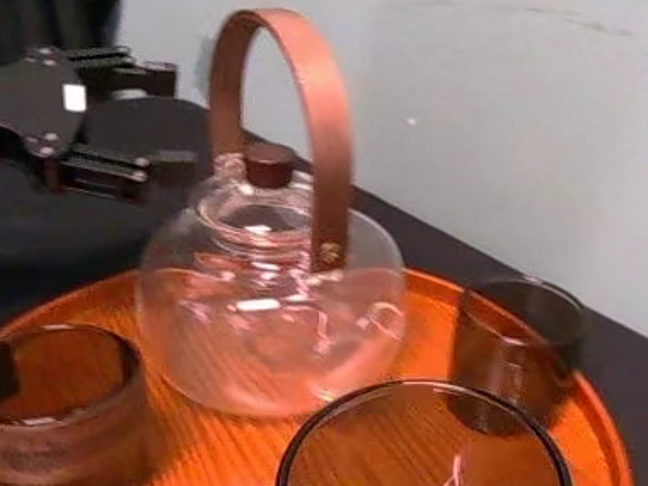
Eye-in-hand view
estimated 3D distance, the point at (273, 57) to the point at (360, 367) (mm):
493
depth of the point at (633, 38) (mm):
412
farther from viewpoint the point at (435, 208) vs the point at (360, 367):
point at (435, 208)
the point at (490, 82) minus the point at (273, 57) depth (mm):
-229
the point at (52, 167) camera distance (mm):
347
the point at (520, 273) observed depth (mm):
512
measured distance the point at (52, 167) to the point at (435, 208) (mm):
333
